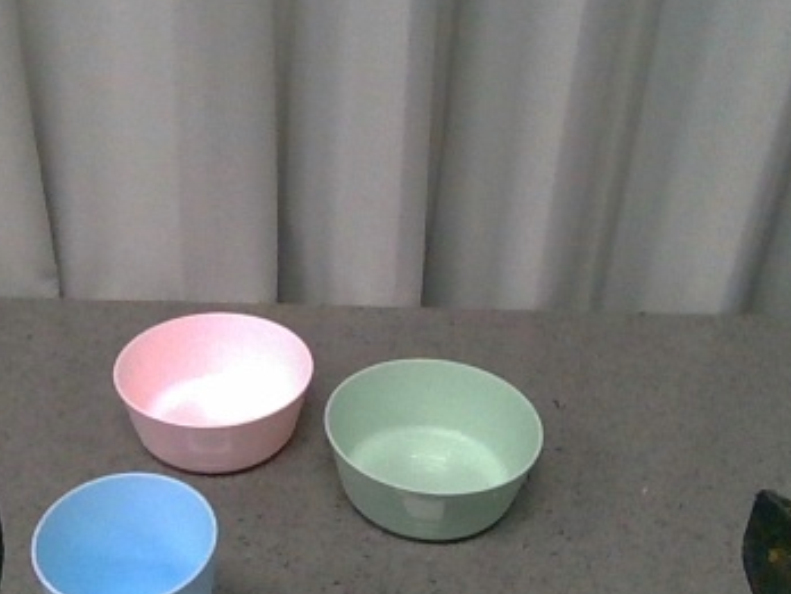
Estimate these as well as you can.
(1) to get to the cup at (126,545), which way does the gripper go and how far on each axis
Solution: left 80 mm, down 232 mm, forward 230 mm
